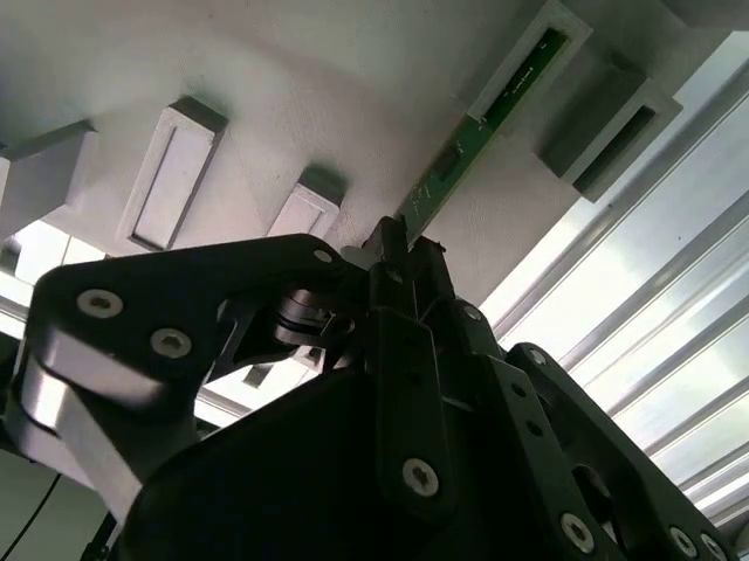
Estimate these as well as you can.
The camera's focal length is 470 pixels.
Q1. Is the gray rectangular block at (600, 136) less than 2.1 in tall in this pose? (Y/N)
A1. Y.

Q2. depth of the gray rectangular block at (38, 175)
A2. 5.7 in.

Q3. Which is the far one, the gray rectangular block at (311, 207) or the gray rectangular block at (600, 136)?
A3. The gray rectangular block at (311, 207).

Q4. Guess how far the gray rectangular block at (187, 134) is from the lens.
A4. 5.9 in.

